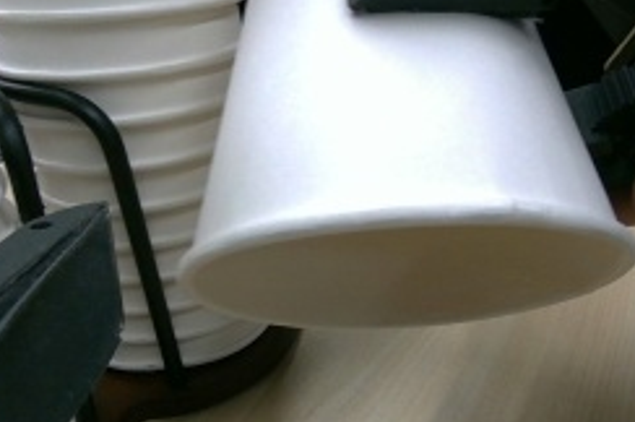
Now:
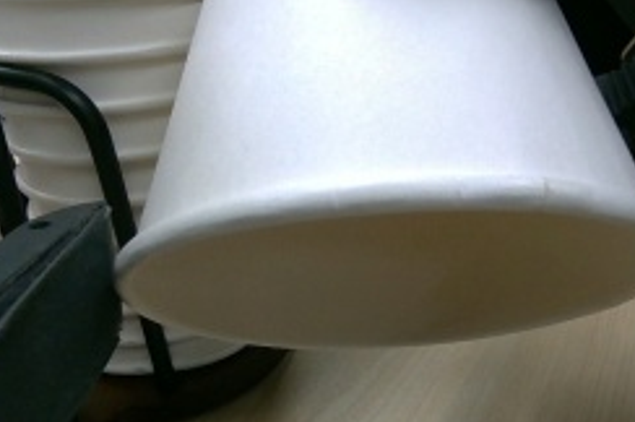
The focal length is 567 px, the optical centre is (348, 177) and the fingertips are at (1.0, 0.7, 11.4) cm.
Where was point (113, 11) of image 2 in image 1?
[129, 32]
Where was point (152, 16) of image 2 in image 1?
[165, 37]
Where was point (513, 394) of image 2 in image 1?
[504, 386]
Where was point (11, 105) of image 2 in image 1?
[32, 120]
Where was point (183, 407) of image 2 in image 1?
[192, 401]
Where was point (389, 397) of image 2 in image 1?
[387, 389]
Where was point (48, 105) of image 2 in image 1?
[66, 119]
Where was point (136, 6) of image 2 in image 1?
[151, 27]
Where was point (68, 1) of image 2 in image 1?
[87, 23]
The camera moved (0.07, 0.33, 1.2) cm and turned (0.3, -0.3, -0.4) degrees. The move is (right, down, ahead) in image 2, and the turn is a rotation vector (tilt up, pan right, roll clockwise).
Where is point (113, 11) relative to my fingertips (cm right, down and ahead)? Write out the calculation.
In image 1: (129, 32)
Lens distortion: small
Without the rotation = (129, 32) rotated by (-0.3, 0.3, 0.4) degrees = (134, 34)
Shift in y = 34 - 11 = 23 px
Pixels from centre = 34 - 177 = -143 px
Depth = (focal length * move down - pixels from centre * move ahead) / shift = (567 * 0.33 - (-143) * 1.2) / 23 = (187.11 - (-171.6)) / 23 = 358.71 / 23 = 15.6 cm
Right of the camera = (x - centre x) * depth / focal length = (113 - 348) * 15.6 / 567 = -6.5 cm
Down from the camera = (y - centre y) * depth / focal length = (11 - 177) * 15.6 / 567 = -4.6 cm
From the fingertips = (right, down, depth) - fingertips = (-6.5, -4.6, 15.6) - (1.0, 0.7, 11.4) = (-7.5, -5.3, 4.2) cm
If I closed now, would that point be between the fingertips? no
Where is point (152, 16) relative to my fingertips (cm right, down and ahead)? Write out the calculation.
In image 1: (165, 37)
Lens distortion: small
Without the rotation = (165, 37) rotated by (-0.3, 0.3, 0.4) degrees = (169, 39)
Shift in y = 39 - 16 = 23 px
Pixels from centre = 39 - 177 = -138 px
Depth = (focal length * move down - pixels from centre * move ahead) / shift = (567 * 0.33 - (-138) * 1.2) / 23 = (187.11 - (-165.6)) / 23 = 352.71 / 23 = 15.3 cm
Right of the camera = (x - centre x) * depth / focal length = (152 - 348) * 15.3 / 567 = -5.3 cm
Down from the camera = (y - centre y) * depth / focal length = (16 - 177) * 15.3 / 567 = -4.3 cm
From the fingertips = (right, down, depth) - fingertips = (-5.3, -4.3, 15.3) - (1.0, 0.7, 11.4) = (-6.3, -5.0, 3.9) cm
If I closed now, would that point be between the fingertips? no
